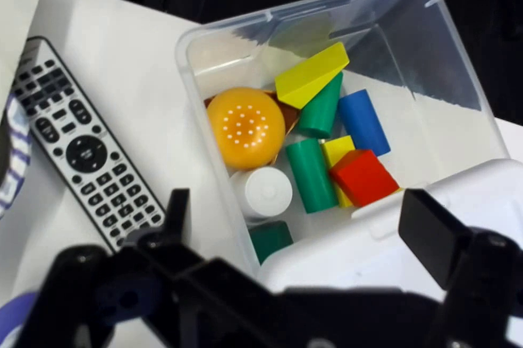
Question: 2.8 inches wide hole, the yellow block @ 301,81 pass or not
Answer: Yes

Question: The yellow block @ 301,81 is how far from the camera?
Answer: 12.9 inches

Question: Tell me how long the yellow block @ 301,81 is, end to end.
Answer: 2.6 inches

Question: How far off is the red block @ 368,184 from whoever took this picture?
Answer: 12.3 inches

